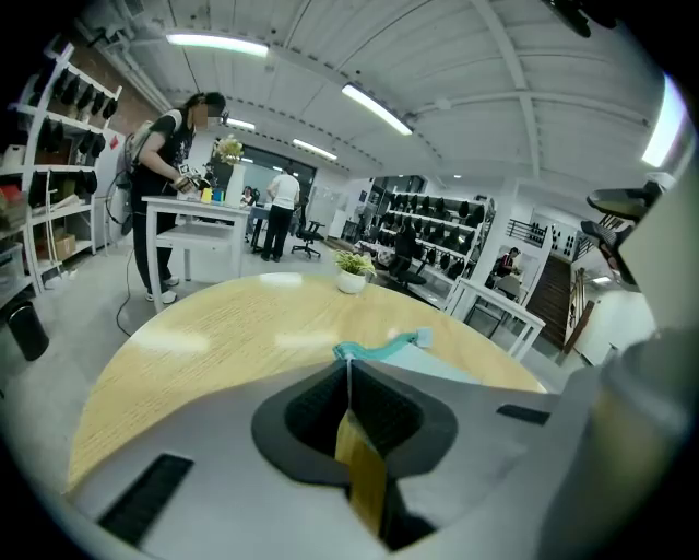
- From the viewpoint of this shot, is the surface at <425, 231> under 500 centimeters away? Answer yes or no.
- yes
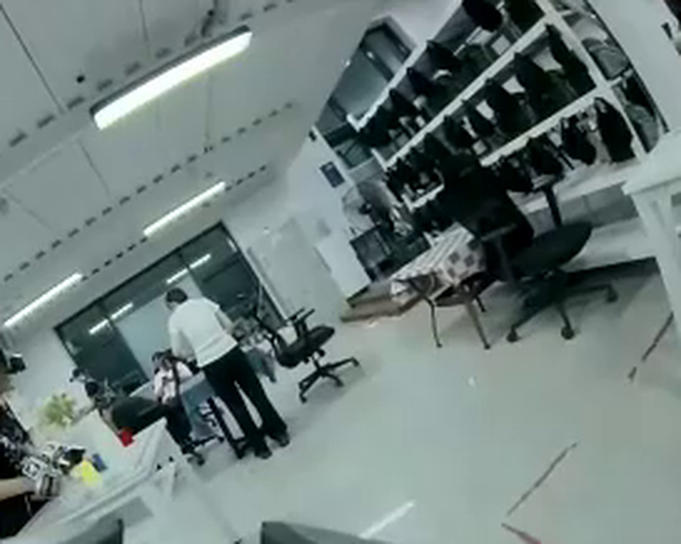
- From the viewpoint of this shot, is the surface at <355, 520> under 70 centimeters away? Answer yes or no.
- no
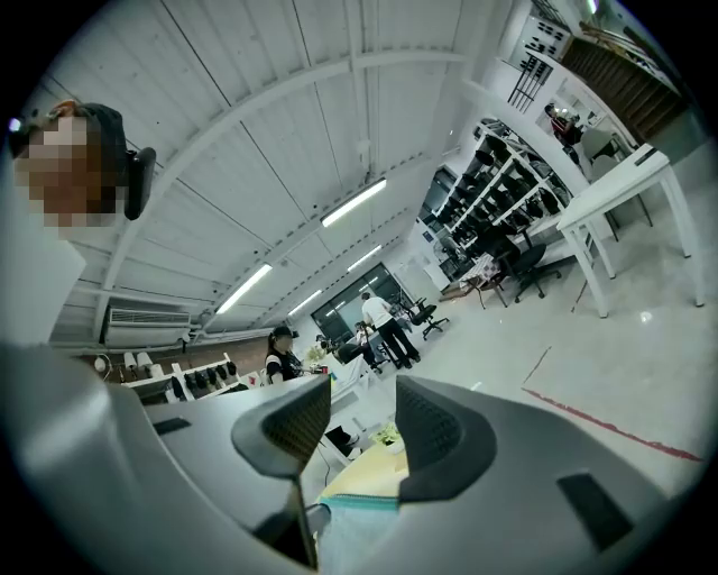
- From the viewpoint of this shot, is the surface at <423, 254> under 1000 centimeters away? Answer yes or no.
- yes
